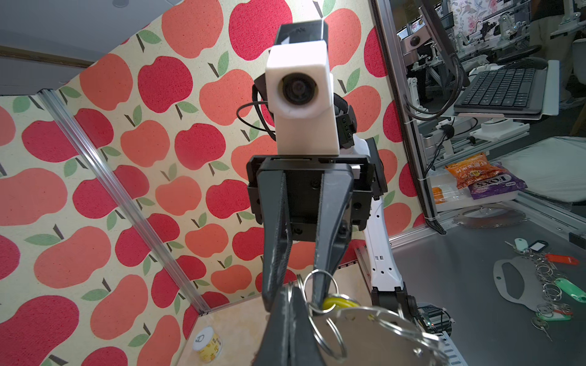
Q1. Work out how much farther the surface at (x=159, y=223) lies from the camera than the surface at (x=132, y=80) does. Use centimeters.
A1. Around 17.3 cm, I think.

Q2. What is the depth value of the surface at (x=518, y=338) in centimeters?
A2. The depth is 41.6 cm.

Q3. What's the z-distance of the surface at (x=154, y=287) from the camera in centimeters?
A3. 79.1 cm or so.

